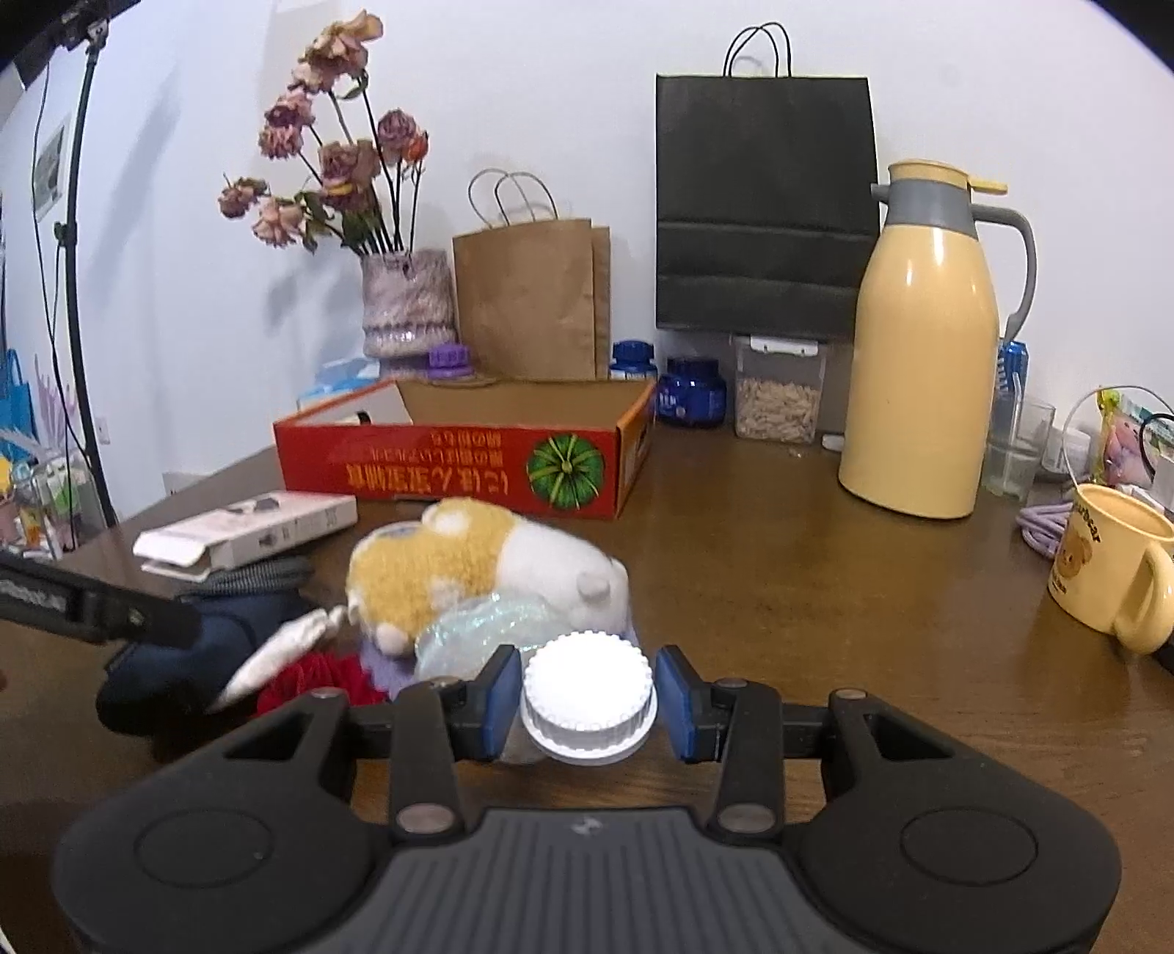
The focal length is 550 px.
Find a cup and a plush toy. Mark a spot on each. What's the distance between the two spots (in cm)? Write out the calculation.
Cup: pixel (1021, 425), depth ≈ 42.5 cm
Plush toy: pixel (467, 548), depth ≈ 25.5 cm
Difference in the image plane ≈ 51.7 cm
Depth difference = 42.5 − 25.5 = 17.0 cm
Straight-line distance = √(difference in the image plane² + depth difference²) = √(51.7² + 17.0²) = 54.4 cm
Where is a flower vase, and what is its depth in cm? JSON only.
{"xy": [409, 312], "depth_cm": 65.2}
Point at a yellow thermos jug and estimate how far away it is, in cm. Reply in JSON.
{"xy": [927, 319], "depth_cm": 35.0}
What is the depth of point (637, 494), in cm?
45.6
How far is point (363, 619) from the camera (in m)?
0.225
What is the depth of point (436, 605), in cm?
23.3
